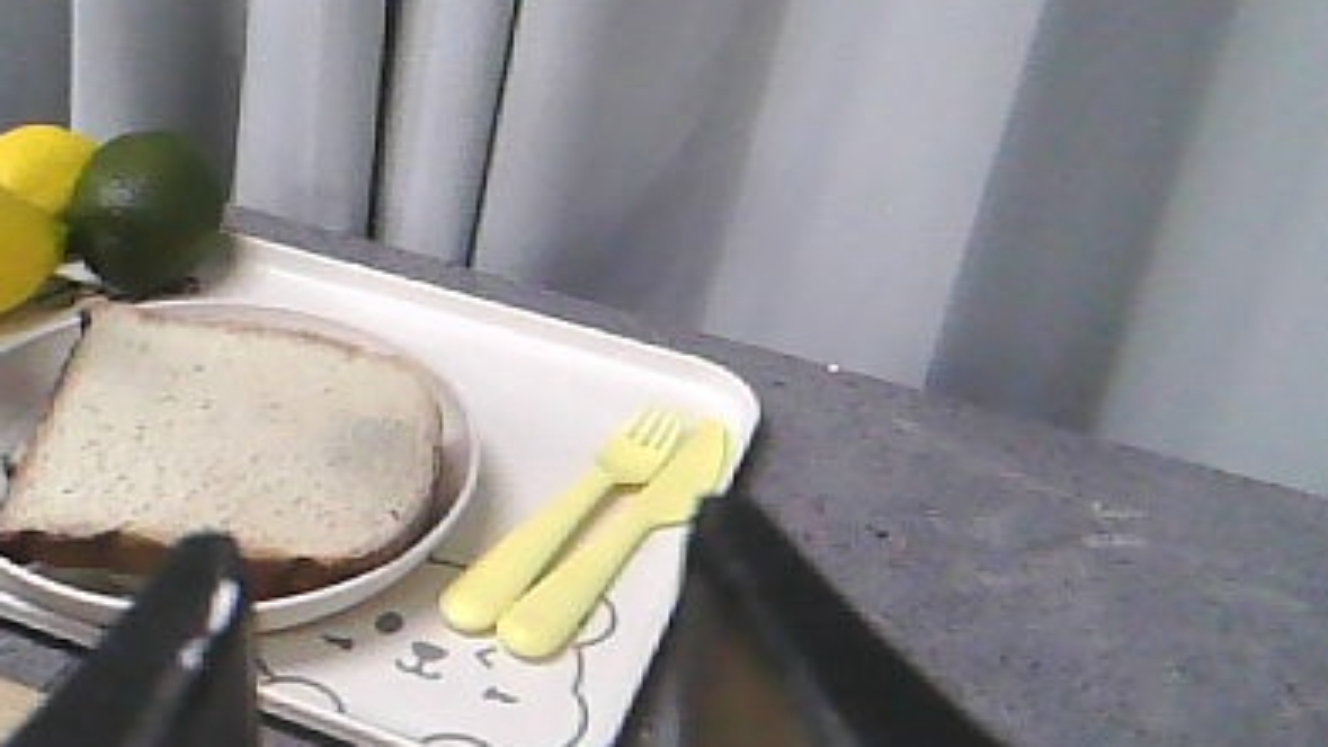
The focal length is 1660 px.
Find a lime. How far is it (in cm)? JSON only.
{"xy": [146, 204], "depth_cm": 71.0}
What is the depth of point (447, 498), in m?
0.585
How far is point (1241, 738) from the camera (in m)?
0.551
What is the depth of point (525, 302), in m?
0.772
